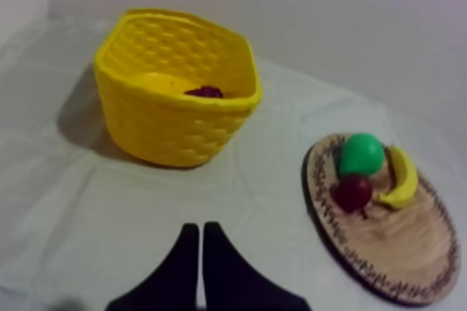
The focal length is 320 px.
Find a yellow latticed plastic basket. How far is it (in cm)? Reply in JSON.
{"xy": [164, 124], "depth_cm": 33.3}
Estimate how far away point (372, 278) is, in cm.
32.0
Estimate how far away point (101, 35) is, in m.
0.600
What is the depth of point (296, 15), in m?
0.598
